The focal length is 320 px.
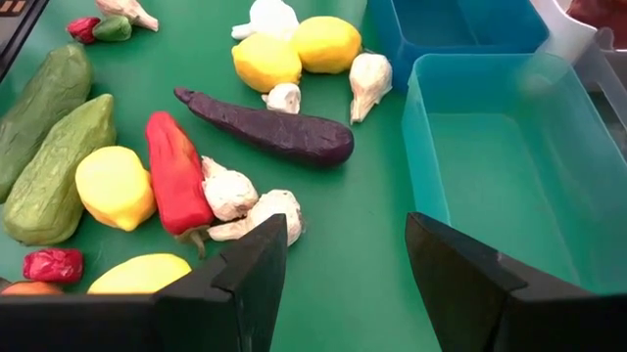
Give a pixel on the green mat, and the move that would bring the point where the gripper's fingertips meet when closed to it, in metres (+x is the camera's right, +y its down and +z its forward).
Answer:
(362, 255), offset (0.027, 0.042, 0.132)

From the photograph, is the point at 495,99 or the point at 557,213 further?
the point at 495,99

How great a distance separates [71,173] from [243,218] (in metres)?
0.131

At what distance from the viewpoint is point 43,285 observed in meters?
0.207

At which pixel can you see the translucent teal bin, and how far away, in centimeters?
(509, 176), 27.2 centimeters

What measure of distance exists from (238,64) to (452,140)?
0.682 feet

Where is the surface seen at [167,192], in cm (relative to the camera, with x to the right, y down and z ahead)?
(-10.6, 1.1, 23.0)

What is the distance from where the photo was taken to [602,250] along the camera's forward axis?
0.220 metres

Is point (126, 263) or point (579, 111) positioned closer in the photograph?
point (126, 263)

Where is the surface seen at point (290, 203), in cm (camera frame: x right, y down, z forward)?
(-1.6, 1.9, 22.7)

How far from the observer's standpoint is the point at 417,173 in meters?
0.251

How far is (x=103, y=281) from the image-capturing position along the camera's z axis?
7.37 inches

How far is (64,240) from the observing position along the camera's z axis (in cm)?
23.1

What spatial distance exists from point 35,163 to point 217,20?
0.242 meters

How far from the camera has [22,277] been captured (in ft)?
0.758

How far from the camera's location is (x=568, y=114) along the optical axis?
9.76 inches

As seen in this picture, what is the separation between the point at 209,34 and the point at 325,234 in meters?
0.267

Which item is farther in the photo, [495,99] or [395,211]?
[495,99]

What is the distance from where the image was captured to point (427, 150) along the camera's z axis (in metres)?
0.221
